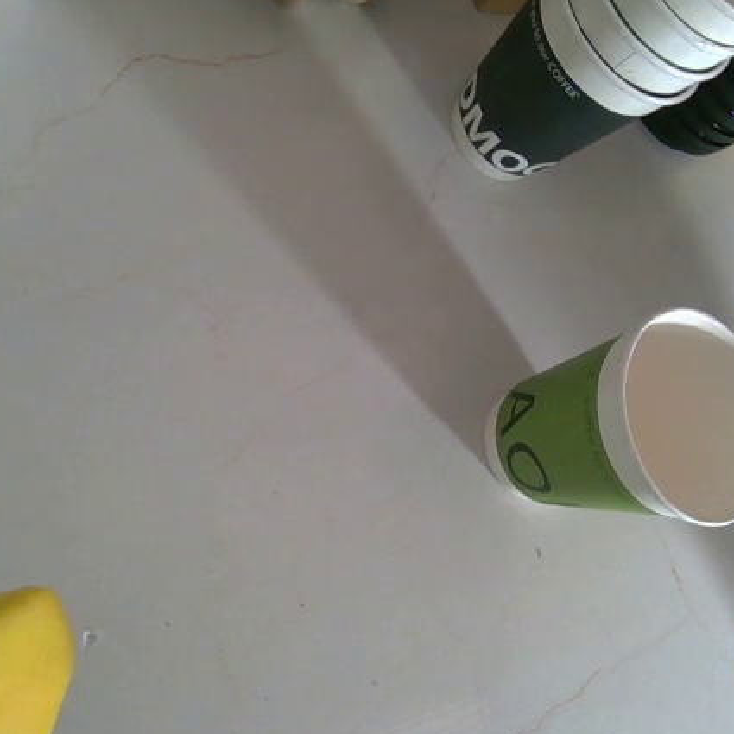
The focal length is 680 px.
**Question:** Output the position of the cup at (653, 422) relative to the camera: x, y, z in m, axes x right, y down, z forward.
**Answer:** (0.099, 0.020, 0.259)

